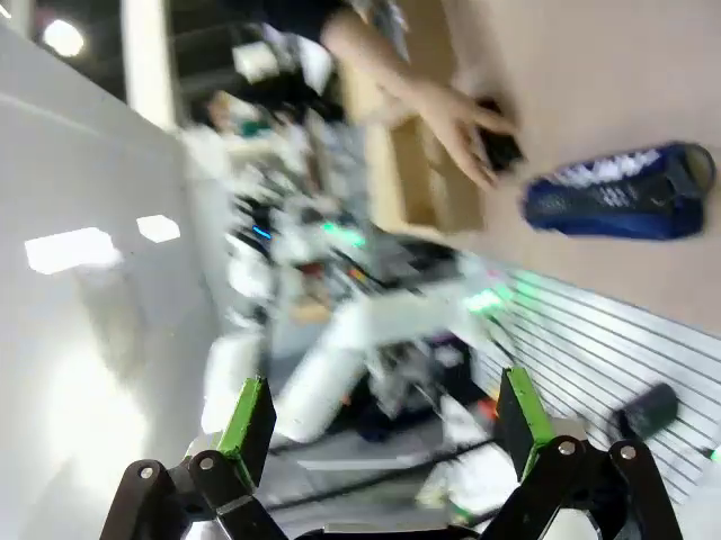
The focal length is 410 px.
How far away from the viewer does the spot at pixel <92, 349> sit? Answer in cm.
Somewhere near 226.6 centimeters.
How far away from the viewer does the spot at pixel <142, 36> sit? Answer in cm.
Somewhere near 442.8 centimeters.
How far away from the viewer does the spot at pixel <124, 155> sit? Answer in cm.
Somewhere near 343.2 centimeters.
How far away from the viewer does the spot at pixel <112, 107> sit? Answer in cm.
Somewhere near 316.5 centimeters.
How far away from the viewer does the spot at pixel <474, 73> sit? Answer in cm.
Somewhere near 56.4 centimeters.
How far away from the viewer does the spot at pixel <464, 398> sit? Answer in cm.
Somewhere near 237.5 centimeters.
